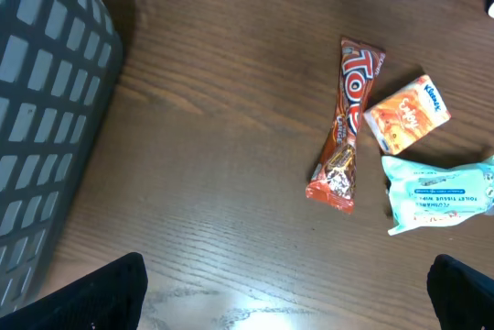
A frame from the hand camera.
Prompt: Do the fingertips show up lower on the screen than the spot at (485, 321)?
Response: No.

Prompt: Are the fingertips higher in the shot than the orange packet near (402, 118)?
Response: No.

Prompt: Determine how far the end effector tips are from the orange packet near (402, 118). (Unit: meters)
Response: Approximately 0.247 m.

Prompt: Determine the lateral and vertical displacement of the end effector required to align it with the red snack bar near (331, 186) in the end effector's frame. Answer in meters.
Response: 0.046 m right, 0.079 m down.

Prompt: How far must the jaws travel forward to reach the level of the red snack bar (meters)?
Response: Approximately 0.190 m.

